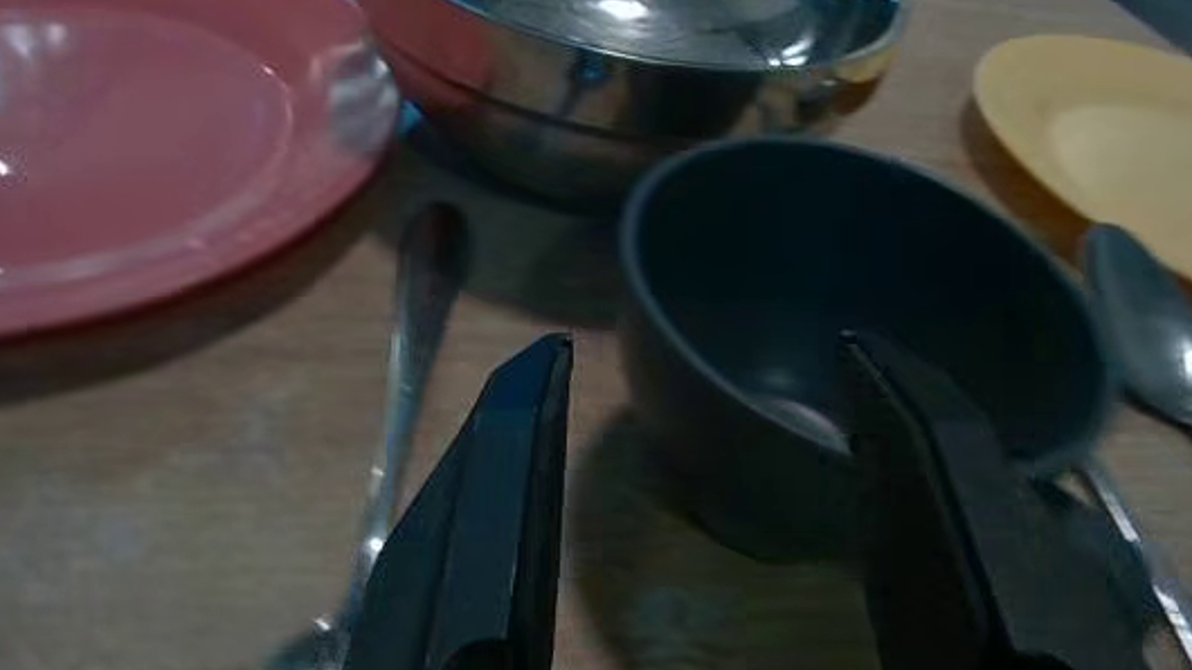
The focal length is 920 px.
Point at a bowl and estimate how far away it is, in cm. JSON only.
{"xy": [590, 12], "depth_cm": 32.2}
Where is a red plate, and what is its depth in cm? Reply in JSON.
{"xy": [124, 109], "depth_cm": 27.5}
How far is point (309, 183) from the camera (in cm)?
25.2
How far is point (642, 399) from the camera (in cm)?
17.4
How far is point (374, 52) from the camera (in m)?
0.307
